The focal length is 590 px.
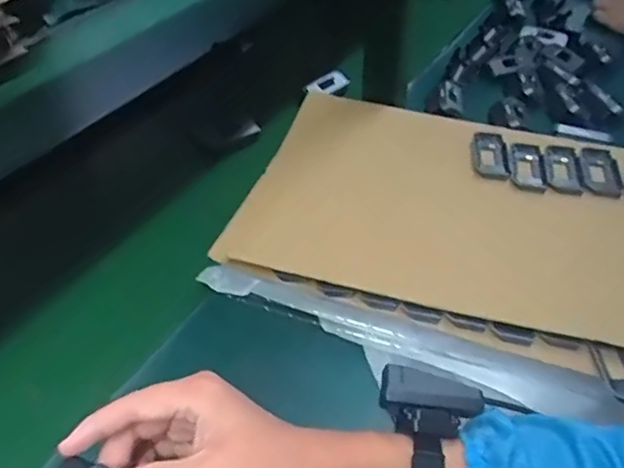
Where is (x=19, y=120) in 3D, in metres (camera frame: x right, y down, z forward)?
(-0.484, -0.187, 0.964)

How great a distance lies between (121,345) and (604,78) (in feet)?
2.483

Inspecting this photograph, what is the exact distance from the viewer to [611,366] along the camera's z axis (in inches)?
18.64

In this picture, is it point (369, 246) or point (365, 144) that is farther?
point (369, 246)

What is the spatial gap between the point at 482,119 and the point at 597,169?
19.0 centimetres

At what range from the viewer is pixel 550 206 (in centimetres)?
63.1

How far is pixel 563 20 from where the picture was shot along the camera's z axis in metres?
1.012

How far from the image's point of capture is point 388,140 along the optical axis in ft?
2.260

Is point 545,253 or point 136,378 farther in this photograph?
point 545,253

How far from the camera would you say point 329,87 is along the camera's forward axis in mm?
859

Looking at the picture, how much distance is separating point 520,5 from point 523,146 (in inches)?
19.67

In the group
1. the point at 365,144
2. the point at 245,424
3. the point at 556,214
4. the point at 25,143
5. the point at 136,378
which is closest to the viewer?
the point at 245,424

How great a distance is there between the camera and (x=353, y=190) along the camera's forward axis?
0.747m

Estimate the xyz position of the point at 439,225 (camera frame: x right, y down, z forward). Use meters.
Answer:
(0.158, -0.011, 0.725)

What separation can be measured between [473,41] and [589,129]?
0.829 ft

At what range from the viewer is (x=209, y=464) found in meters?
0.364

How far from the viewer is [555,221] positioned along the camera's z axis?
0.643 metres

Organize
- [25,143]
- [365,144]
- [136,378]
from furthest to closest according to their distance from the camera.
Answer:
[25,143] → [365,144] → [136,378]

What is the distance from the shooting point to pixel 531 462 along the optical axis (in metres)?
0.383

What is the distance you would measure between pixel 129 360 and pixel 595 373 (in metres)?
0.398

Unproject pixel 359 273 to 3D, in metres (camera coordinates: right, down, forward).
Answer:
(0.066, 0.055, 0.812)

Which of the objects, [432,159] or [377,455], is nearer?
[377,455]

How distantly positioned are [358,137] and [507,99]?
0.253m
